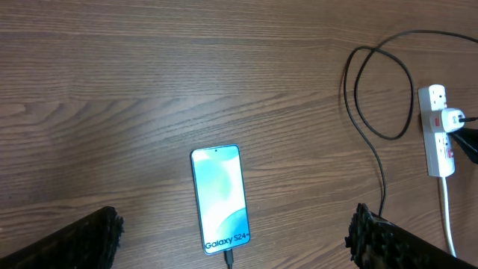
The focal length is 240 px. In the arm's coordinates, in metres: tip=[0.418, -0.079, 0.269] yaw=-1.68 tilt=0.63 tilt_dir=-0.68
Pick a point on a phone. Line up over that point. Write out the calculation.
Phone: pixel (216, 161)
Going straight down, the gripper lands at: (169, 168)
Offset right in the picture ≈ 0.068 m
Offset up in the picture ≈ 0.011 m
Picture right, in the arm's axes = (cos(yaw), sin(yaw)) = (cos(-1.68), sin(-1.68)) = (-0.109, -0.994)
Picture up, in the arm's axes = (-sin(yaw), cos(yaw)) = (0.994, -0.109)
Move = offset right × picture right + offset up × picture up = 0.068 × (-0.109, -0.994) + 0.011 × (0.994, -0.109) = (0.004, -0.069) m
Target = tip + move = (0.418, -0.079) + (0.004, -0.069) = (0.422, -0.148) m
Length of the move = √(0.004² + (-0.069)²) = 0.069 m
Already lined up (within 0.02 m)? 0.069 ≥ 0.02, so no
